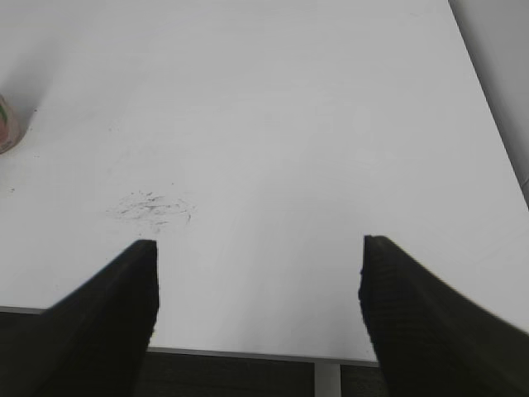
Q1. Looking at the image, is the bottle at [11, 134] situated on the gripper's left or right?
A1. Left.

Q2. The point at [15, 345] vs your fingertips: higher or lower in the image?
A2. Lower.

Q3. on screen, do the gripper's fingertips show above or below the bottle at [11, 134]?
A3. Below.

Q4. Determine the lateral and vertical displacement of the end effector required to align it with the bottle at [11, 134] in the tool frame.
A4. Left: 10.1 in, then down: 2.3 in.

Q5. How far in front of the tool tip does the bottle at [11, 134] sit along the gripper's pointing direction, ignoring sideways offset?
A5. 12.6 in.

